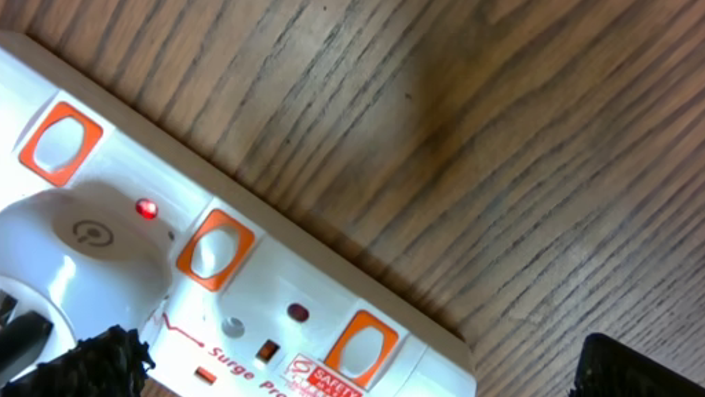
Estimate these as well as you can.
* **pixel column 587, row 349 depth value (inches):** 3.6
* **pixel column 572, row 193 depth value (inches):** 5.6
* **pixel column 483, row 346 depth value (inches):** 6.4
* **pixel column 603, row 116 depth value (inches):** 5.3
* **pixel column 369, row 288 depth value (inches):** 5.8
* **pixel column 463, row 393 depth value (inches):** 5.6
